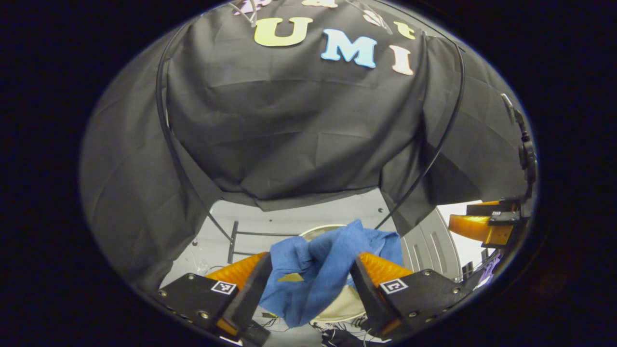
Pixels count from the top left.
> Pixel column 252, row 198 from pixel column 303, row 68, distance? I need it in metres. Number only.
1.021
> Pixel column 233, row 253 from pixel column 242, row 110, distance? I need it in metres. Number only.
0.934
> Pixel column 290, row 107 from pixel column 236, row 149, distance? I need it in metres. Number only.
0.399
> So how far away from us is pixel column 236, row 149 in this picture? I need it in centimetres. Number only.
79.9
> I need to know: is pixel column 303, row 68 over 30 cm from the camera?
Yes.
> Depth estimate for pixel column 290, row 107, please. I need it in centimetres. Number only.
69.2
